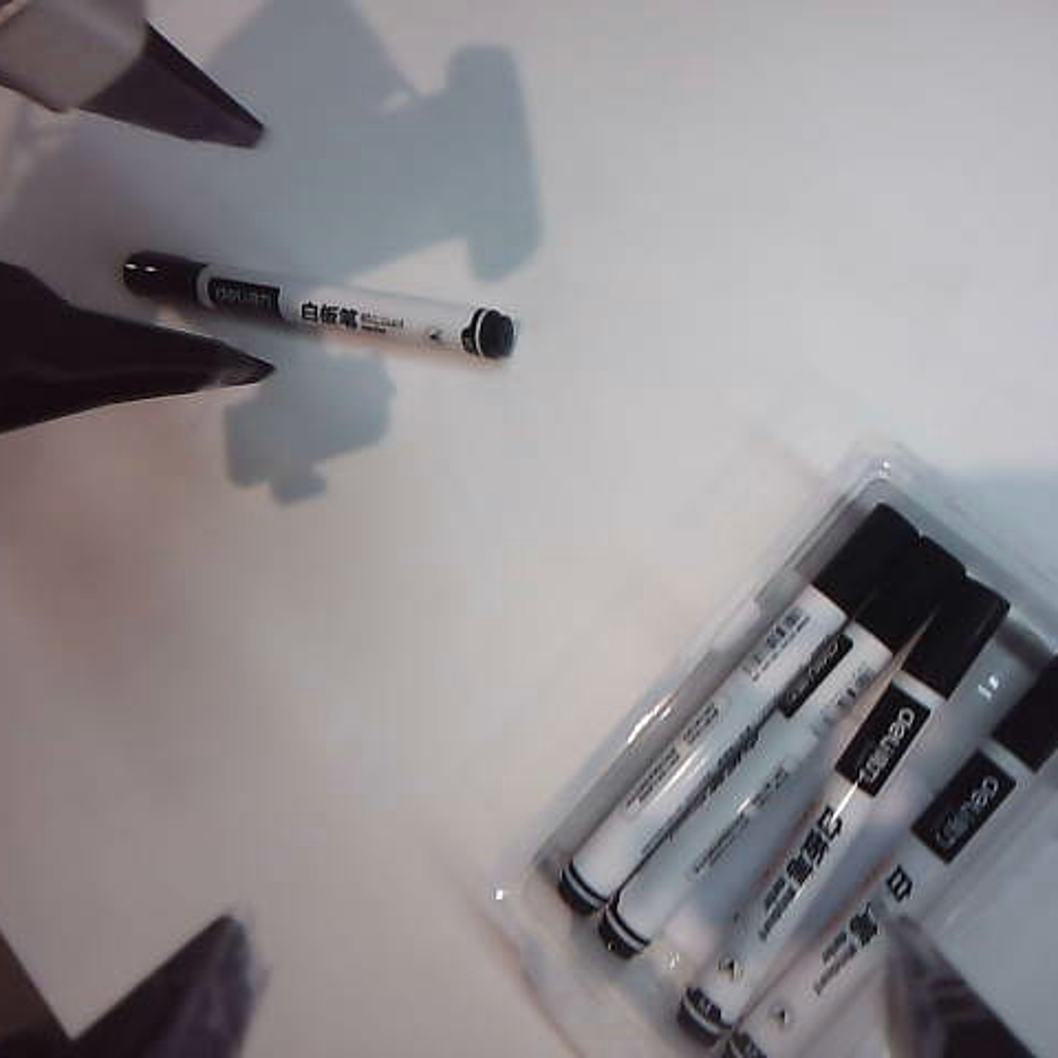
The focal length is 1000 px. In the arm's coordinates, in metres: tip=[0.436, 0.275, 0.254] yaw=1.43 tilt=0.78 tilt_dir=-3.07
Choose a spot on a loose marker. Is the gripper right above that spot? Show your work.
Loose marker: pixel (316, 311)
Where the gripper would land: (765, 802)
Error right in the image: about -0.150 m
Error up in the image: about 0.152 m
Image right, in the arm's axes = (cos(yaw), sin(yaw)) = (cos(1.43), sin(1.43)) = (0.140, 0.990)
Image up, in the arm's axes = (-sin(yaw), cos(yaw)) = (-0.990, 0.140)
Move = error right * image right + error up * image up = -0.150 * (0.140, 0.990) + 0.152 * (-0.990, 0.140) = (-0.171, -0.127) m
New position = tip + move = (0.436, 0.275) + (-0.171, -0.127) = (0.265, 0.148) m
Distance to move = sqrt((-0.171)^2 + (-0.127)^2) = 0.213 m
Lined up (within 0.02 m)? 0.213 >= 0.02, so no
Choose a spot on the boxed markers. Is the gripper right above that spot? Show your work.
Boxed markers: pixel (787, 750)
Where the gripper would land: (765, 802)
Error right in the image: about 0.006 m
Error up in the image: about 0.014 m
Image right, in the arm's axes = (cos(yaw), sin(yaw)) = (cos(1.43), sin(1.43)) = (0.140, 0.990)
Image up, in the arm's axes = (-sin(yaw), cos(yaw)) = (-0.990, 0.140)
Move = error right * image right + error up * image up = 0.006 * (0.140, 0.990) + 0.014 * (-0.990, 0.140) = (-0.013, 0.008) m
New position = tip + move = (0.436, 0.275) + (-0.013, 0.008) = (0.423, 0.283) m
Distance to move = sqrt((-0.013)^2 + 0.008^2) = 0.015 m
Lined up (within 0.02 m)? 0.015 < 0.02, so yes
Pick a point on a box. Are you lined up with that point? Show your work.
Box: pixel (1001, 657)
Where the gripper would land: (765, 802)
Error right in the image: about 0.064 m
Error up in the image: about 0.040 m
Image right, in the arm's axes = (cos(yaw), sin(yaw)) = (cos(1.43), sin(1.43)) = (0.140, 0.990)
Image up, in the arm's axes = (-sin(yaw), cos(yaw)) = (-0.990, 0.140)
Move = error right * image right + error up * image up = 0.064 * (0.140, 0.990) + 0.040 * (-0.990, 0.140) = (-0.031, 0.069) m
New position = tip + move = (0.436, 0.275) + (-0.031, 0.069) = (0.405, 0.344) m
Distance to move = sqrt((-0.031)^2 + 0.069^2) = 0.076 m
Lined up (within 0.02 m)? 0.076 >= 0.02, so no
